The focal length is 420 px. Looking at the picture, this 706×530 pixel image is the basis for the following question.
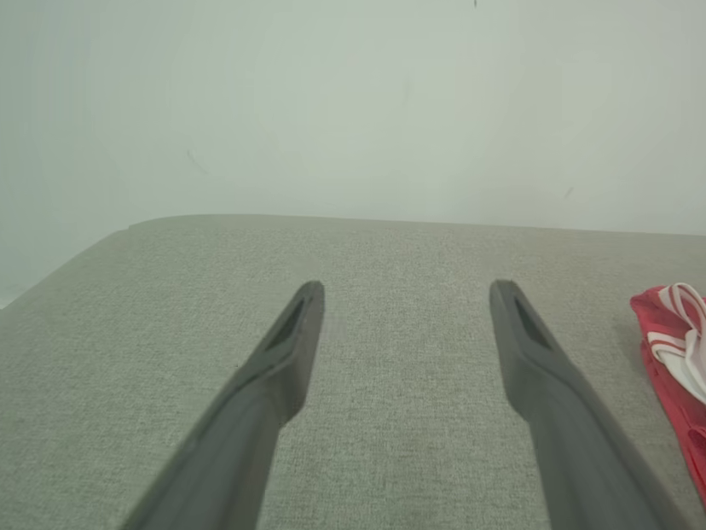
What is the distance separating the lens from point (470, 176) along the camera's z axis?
0.601 meters

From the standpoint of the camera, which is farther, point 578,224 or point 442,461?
point 578,224

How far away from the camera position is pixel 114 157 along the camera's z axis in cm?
64.9

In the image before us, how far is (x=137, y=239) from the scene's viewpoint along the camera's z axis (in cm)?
45.5

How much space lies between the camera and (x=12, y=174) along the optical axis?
0.679 m

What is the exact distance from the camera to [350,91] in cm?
56.4

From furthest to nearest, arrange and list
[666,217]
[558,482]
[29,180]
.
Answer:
[29,180], [666,217], [558,482]

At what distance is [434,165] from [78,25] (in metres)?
0.509

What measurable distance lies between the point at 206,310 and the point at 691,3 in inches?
26.07

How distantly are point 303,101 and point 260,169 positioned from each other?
12.2 cm

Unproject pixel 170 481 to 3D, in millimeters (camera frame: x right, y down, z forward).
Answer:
(-26, 31, 62)

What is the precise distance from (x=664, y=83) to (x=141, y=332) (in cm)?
67.2

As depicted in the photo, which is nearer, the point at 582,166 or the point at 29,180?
the point at 582,166

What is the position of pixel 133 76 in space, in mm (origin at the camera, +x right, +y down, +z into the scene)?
(-298, -257, 588)

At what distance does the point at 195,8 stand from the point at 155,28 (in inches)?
2.43

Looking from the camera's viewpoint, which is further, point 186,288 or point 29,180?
point 29,180

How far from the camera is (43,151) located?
2.147 ft

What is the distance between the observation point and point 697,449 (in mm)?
196

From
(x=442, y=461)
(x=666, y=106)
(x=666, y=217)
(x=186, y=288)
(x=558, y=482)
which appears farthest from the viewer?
(x=666, y=217)

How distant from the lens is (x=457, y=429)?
22.1cm

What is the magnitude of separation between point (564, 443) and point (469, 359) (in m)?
0.205

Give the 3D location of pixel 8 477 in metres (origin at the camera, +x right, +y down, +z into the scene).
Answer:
(-0.169, 0.105, 0.219)

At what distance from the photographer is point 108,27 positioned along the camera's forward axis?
0.559 m
